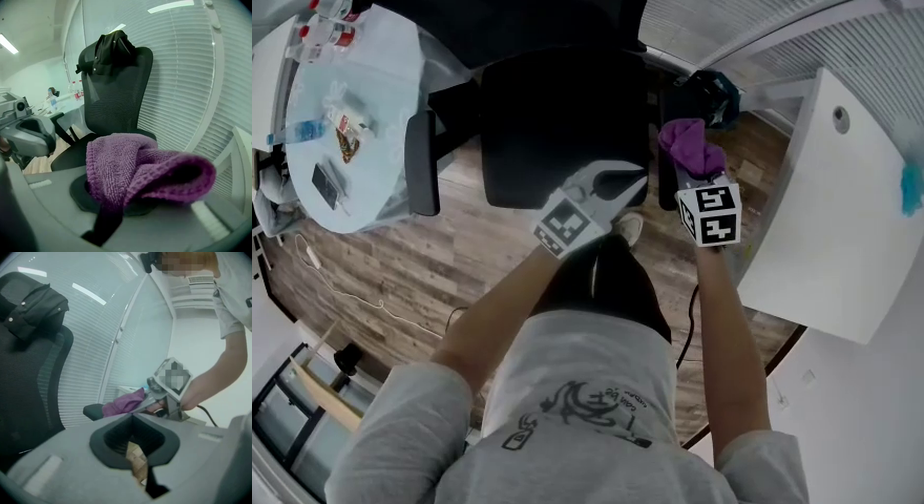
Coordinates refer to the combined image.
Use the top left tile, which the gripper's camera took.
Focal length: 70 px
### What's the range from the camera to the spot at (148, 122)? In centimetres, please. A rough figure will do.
Looks like 51 centimetres.

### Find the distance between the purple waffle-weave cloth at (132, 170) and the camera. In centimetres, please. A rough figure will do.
About 7 centimetres from the camera.

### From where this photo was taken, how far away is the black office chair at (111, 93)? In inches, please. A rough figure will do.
16 inches or so.

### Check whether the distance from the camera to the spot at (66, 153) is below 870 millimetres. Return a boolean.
true

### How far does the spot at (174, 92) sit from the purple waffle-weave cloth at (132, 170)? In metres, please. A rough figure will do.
My estimate is 0.39 metres.

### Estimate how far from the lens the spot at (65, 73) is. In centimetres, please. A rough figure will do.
232 centimetres.

